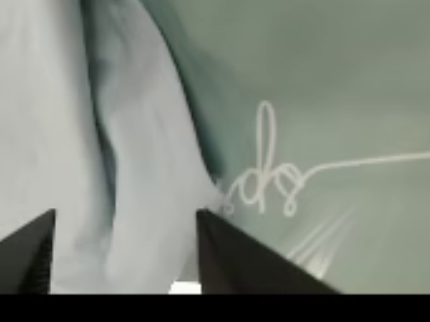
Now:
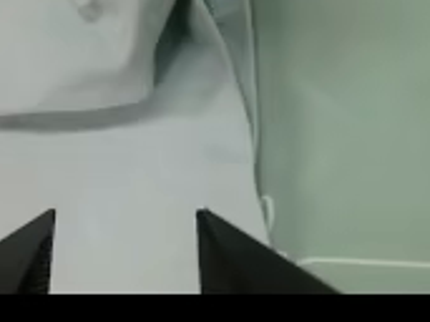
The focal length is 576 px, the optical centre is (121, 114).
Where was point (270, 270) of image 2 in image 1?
on the gripper
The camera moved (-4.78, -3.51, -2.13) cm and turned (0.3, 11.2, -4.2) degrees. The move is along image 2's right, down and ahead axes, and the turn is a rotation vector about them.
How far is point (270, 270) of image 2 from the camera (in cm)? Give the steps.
In image 1: it moves with the camera, so can't triangulate
Depth ~ 14.5 cm
